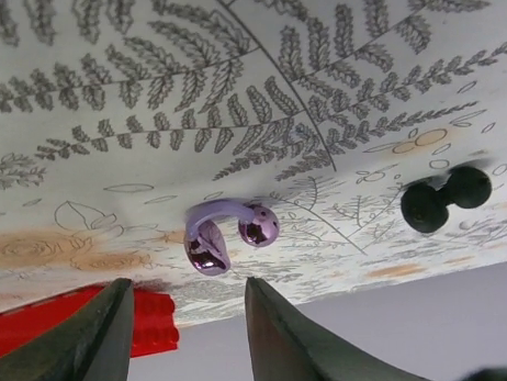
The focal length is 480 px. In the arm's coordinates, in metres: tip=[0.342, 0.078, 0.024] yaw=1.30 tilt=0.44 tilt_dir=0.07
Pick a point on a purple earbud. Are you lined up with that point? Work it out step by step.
Purple earbud: pixel (217, 234)
Spot straight below the gripper: (185, 261)
Error right in the image ≈ 0.011 m
Error up in the image ≈ 0.001 m
Image right, in the arm's axes = (cos(yaw), sin(yaw)) = (cos(1.30), sin(1.30)) = (0.267, 0.964)
Image up, in the arm's axes = (-sin(yaw), cos(yaw)) = (-0.964, 0.267)
Move = error right × image right + error up × image up = 0.011 × (0.267, 0.964) + 0.001 × (-0.964, 0.267) = (0.002, 0.011) m
Target = tip + move = (0.342, 0.078) + (0.002, 0.011) = (0.344, 0.089) m
Length of the move = √(0.002² + 0.011²) = 0.011 m
Lined up (within 0.02 m)? 0.011 < 0.02, so yes
